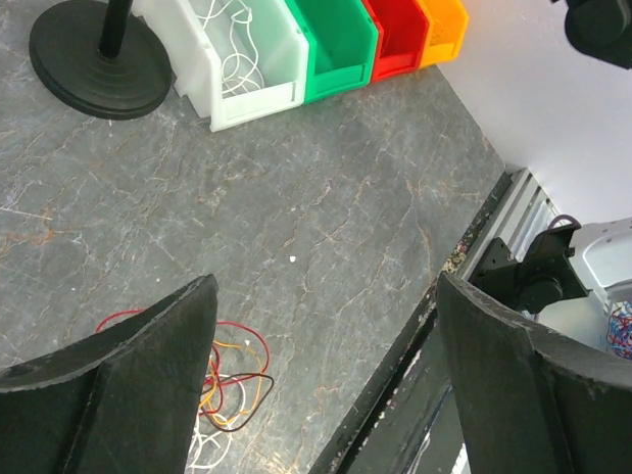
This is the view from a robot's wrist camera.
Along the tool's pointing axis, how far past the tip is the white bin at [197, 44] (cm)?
28.6
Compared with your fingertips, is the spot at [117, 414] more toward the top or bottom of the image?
bottom
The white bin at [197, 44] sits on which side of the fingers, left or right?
left
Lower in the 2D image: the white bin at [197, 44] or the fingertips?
the fingertips
